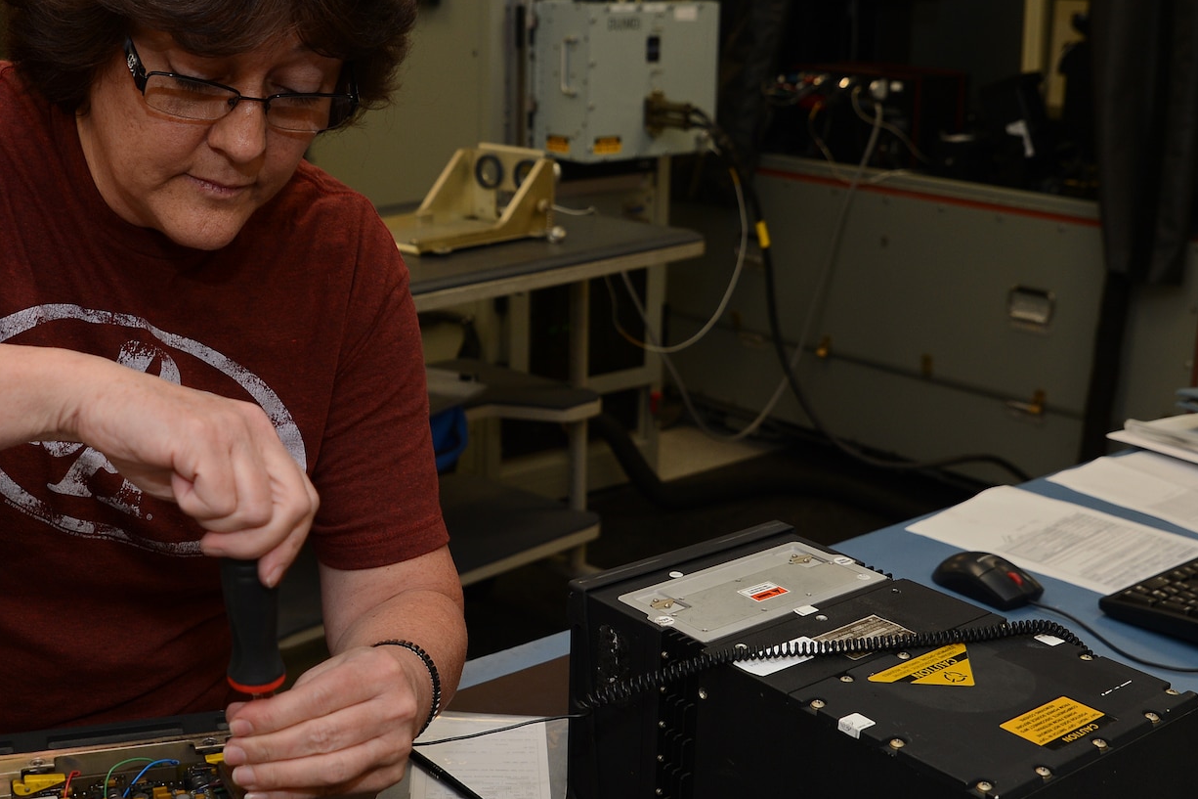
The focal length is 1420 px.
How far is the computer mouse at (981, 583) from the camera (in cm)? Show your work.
Edge pixels: (942, 561), (1039, 599)
Actual size: about 10.8 cm
Size in the image = sqrt((1039 - 942)^2 + (599 - 561)^2) = 104 px
Depth = focal length * actual size / size in the image = 1420 * 10.8 / 104 = 147.5 cm
